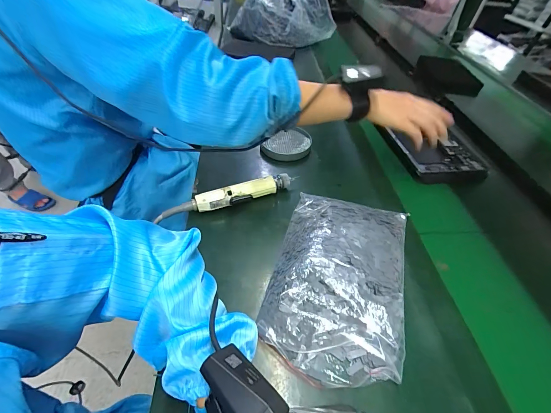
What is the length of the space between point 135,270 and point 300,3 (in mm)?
1213

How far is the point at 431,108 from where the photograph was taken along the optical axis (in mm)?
478

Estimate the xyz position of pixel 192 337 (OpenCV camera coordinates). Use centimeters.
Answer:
(-7.4, 11.7, 24.1)

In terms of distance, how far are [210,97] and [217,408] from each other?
353 millimetres

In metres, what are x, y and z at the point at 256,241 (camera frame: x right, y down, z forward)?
(-0.031, 0.057, 0.446)

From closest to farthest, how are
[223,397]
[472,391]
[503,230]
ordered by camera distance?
[223,397] < [472,391] < [503,230]

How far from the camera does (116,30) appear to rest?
346mm

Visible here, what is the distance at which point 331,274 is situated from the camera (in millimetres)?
373

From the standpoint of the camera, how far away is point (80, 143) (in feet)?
1.784

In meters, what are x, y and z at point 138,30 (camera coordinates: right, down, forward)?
(-0.177, -0.228, 0.351)

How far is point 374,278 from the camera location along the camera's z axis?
1.222 ft

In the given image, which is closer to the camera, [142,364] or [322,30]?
[142,364]

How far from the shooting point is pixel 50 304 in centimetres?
20.9

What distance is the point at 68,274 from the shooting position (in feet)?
0.718

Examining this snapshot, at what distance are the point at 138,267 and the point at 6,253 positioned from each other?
99 millimetres

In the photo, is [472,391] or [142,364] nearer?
[472,391]

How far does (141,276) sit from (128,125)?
423mm

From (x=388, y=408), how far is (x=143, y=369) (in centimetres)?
88.0

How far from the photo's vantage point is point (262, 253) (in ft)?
1.393

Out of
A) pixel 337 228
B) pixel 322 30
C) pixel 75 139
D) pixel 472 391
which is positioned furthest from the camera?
pixel 322 30

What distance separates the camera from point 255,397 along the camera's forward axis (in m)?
0.194

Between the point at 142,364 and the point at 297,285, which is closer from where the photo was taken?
the point at 297,285

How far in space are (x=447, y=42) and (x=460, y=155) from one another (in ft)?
3.883
